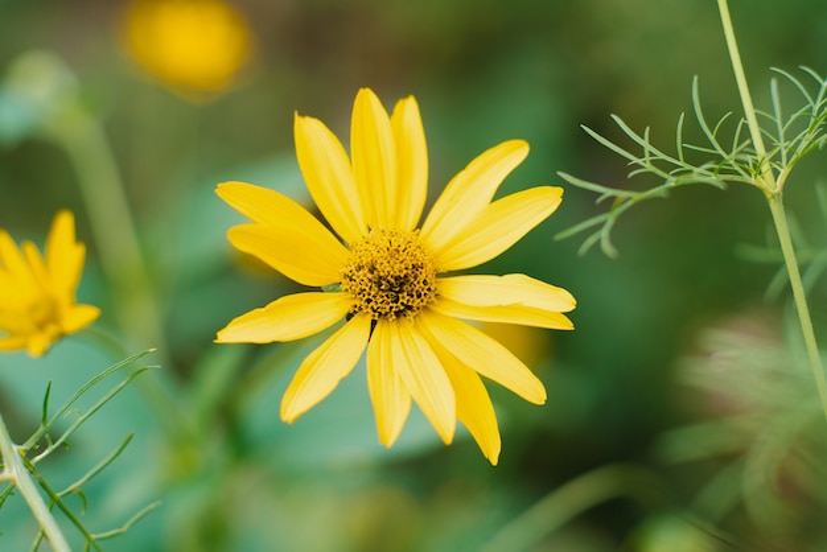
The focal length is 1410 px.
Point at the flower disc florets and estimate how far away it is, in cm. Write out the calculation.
Pixel: (390, 275)
Edge pixels: (349, 259), (435, 293)
Size in the image = sqrt((435 - 349)**2 + (293 - 259)**2) = 92 px
True size ~ 1.4 cm
Distance = focal length * true size / size in the image = 1410 * 1.4 / 92 = 21.5 cm
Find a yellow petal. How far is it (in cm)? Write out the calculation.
Pixel: (503, 314)
Edge pixels: (430, 305), (574, 325)
Size in the image = sqrt((574 - 430)**2 + (325 - 305)**2) = 145 px
True size ~ 2.1 cm
Distance = focal length * true size / size in the image = 1410 * 2.1 / 145 = 20.4 cm
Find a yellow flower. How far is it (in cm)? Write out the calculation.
Pixel: (396, 274)
Edge pixels: (296, 115), (500, 445)
Size in the image = sqrt((500 - 296)**2 + (445 - 115)**2) = 388 px
True size ~ 5.9 cm
Distance = focal length * true size / size in the image = 1410 * 5.9 / 388 = 21.4 cm
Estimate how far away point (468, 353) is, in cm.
20.6
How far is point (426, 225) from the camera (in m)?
0.222
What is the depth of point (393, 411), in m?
0.198
